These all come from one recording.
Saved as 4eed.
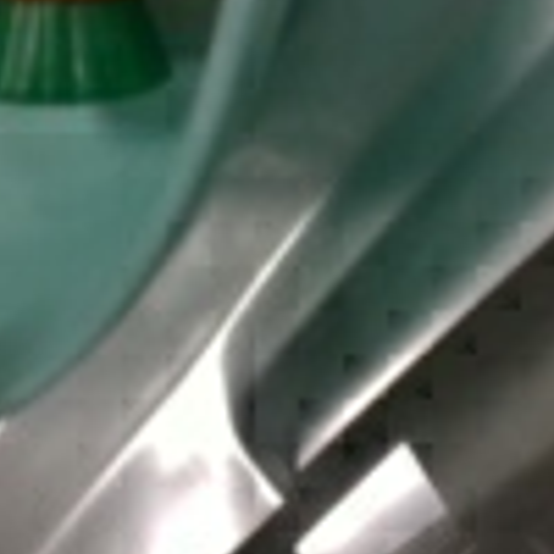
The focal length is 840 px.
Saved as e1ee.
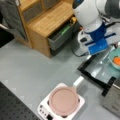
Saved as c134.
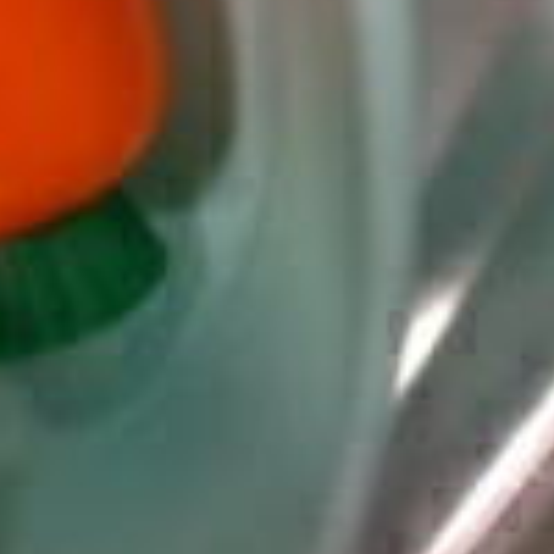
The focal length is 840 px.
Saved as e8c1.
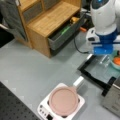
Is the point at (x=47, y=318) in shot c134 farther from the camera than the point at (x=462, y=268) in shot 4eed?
No.
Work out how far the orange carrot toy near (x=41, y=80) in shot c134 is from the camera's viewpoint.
About 5.3 cm.
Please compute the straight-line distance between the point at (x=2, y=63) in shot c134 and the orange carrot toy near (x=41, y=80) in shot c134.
About 0.2 cm.
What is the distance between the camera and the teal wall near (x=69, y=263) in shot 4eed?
About 8.8 cm.
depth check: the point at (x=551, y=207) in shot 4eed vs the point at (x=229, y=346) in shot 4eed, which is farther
The point at (x=229, y=346) in shot 4eed.
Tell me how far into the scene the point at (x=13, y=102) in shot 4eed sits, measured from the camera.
About 8.3 cm.
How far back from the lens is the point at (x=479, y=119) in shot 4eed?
About 8.8 cm.
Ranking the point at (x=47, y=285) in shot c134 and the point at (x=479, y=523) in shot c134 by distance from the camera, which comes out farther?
The point at (x=479, y=523) in shot c134.
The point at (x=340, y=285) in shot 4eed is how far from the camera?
About 10.1 cm.
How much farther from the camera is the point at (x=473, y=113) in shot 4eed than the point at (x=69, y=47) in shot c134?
3.4 cm.
